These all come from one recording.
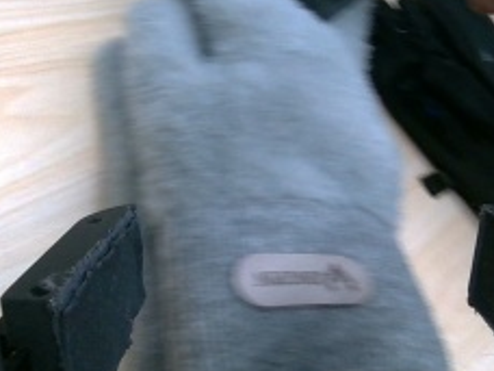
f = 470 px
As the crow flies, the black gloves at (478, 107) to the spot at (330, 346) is 230 mm.
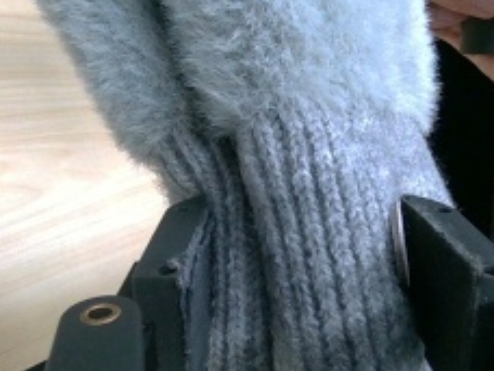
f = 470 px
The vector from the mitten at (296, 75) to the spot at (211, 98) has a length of 17 mm.
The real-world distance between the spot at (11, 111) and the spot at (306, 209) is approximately 257 mm.
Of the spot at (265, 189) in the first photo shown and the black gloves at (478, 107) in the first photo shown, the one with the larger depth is the black gloves at (478, 107) in the first photo shown.
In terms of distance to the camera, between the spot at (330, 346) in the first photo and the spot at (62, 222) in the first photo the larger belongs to the spot at (62, 222) in the first photo.
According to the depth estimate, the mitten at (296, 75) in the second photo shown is 89 mm from the camera.
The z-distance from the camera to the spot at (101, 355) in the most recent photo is 58 mm.
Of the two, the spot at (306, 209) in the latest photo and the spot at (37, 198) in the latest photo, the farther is the spot at (37, 198) in the latest photo.
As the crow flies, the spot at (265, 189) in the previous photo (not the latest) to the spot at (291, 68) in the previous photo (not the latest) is 57 mm.
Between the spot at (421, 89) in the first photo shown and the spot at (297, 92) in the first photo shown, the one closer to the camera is the spot at (297, 92) in the first photo shown.
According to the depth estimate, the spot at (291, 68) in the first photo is 185 mm from the camera.
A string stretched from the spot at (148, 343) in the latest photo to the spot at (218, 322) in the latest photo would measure 22 mm.
